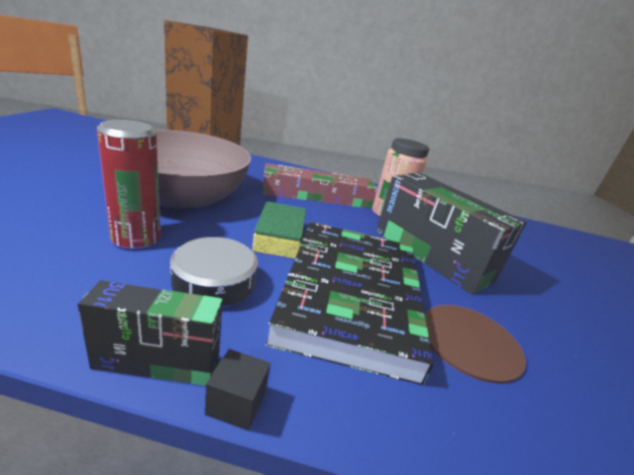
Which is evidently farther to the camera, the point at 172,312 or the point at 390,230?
the point at 390,230

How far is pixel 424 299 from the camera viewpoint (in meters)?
0.418

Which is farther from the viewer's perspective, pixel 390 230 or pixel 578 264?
pixel 578 264

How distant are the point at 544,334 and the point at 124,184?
1.587 ft

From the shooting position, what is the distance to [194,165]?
0.594m

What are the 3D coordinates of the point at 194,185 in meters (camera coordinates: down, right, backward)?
(-0.065, -0.153, -0.441)

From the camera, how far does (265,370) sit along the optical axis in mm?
250

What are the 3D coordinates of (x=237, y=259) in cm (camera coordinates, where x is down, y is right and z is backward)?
(2.3, -8.1, -35.9)

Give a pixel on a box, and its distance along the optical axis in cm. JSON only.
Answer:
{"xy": [449, 230], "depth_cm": 45.2}

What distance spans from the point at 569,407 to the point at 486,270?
0.533 feet

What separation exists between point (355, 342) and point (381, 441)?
0.244 feet

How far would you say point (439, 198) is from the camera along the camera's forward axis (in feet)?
1.494

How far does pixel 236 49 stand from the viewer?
1.540 metres

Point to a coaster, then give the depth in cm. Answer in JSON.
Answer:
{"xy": [475, 344], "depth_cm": 35.8}

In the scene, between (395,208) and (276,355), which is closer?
(276,355)

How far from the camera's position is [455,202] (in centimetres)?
45.1

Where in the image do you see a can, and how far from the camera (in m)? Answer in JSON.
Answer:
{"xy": [131, 182], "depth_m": 0.358}

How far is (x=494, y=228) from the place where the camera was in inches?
15.99

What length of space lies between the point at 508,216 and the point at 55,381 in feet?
1.589

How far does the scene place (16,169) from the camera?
518 mm
